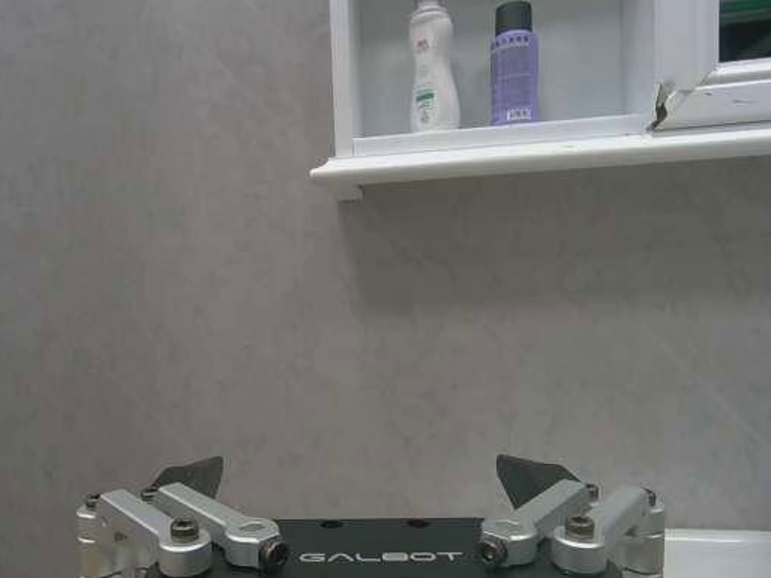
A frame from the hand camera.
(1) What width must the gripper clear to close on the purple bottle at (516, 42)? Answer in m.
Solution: approximately 0.043 meters
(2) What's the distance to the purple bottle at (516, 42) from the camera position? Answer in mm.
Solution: approximately 549 millimeters
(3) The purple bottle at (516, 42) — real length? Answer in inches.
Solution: approximately 4.5 inches
